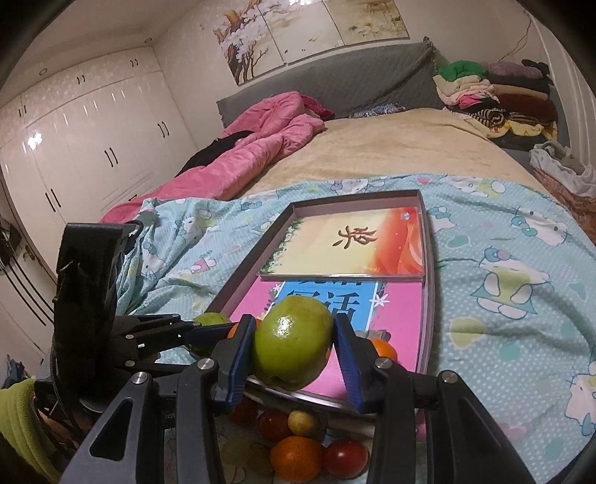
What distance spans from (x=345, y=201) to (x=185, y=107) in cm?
295.8

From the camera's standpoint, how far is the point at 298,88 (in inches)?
62.87

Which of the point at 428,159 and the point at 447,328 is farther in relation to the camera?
the point at 428,159

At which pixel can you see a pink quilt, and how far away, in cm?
[257, 149], 80.5 cm

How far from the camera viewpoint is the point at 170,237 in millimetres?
456

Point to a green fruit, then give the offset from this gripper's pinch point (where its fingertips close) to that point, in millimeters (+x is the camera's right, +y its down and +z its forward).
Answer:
(292,344), offset (-2, 0, -35)

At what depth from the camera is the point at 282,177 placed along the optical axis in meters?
0.652

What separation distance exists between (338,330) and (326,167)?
576mm

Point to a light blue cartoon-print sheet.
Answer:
(503,268)

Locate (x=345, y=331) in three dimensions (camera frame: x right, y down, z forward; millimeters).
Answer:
(23, 32, 100)

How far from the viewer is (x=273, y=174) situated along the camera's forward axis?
2.412ft

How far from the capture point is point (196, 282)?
0.323m

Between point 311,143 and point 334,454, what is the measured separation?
117.4cm

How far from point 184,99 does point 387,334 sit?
10.407ft

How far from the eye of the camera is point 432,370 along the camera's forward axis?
14.0 cm

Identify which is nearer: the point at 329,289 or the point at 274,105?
the point at 329,289

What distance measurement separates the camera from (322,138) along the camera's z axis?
1.038m

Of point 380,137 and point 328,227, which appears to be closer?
point 328,227

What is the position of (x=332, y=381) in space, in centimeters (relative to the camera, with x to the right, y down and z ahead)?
(3.0, 9.6, 16.4)

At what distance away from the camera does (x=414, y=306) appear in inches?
7.48
